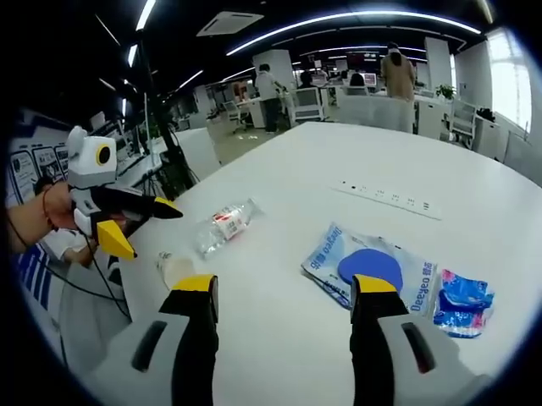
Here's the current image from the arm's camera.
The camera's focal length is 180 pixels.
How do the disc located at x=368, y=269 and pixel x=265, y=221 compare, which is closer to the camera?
The disc located at x=368, y=269.
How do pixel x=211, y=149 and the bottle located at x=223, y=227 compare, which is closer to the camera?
The bottle located at x=223, y=227.
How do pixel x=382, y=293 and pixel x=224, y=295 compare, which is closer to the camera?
Pixel x=382, y=293.
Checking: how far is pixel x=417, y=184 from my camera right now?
38.5 centimetres.
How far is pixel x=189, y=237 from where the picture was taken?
39.7 centimetres.
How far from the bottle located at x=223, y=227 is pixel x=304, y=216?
17.3 centimetres.
